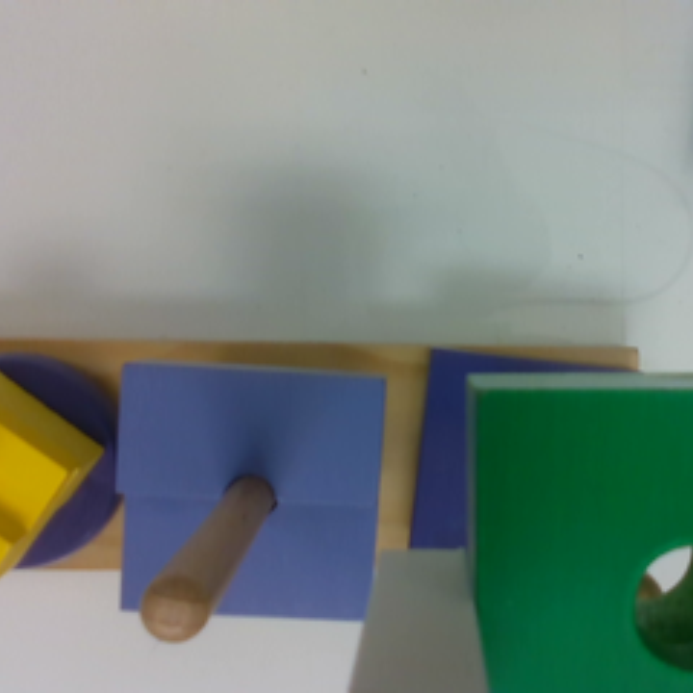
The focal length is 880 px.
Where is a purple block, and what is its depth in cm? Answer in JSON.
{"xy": [200, 425], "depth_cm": 26.1}
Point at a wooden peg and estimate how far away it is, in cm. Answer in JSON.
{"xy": [183, 599], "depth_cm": 17.0}
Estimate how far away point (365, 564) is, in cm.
27.2
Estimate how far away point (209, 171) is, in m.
0.345
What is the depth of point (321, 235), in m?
0.348
